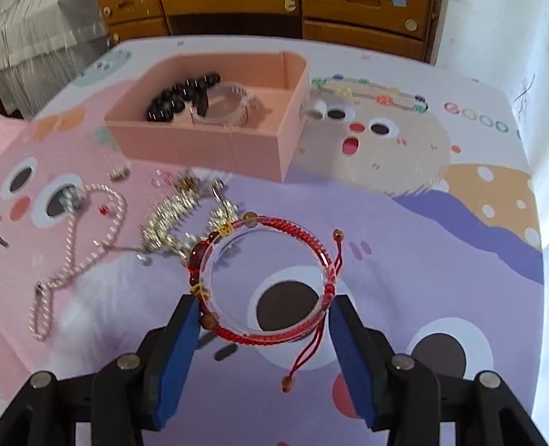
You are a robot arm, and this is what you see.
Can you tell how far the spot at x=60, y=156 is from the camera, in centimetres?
30.0 cm
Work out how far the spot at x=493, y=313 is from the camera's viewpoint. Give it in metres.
0.167 m
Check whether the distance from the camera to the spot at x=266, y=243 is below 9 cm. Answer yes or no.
No
